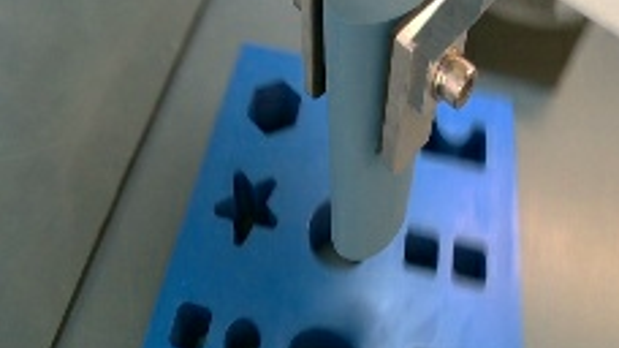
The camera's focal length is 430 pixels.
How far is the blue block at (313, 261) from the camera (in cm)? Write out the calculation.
Real size ≈ 22.3 cm
Endpoints: (186, 226), (518, 318)
Size in pixels = √((518 − 186)² + (318 − 226)²) = 345 px
Depth = focal length × real size / size in pixels = 430 × 22.3 / 345 = 27.8 cm
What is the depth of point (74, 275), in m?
0.315
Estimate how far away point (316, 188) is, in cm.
30.5
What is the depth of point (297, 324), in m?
0.264
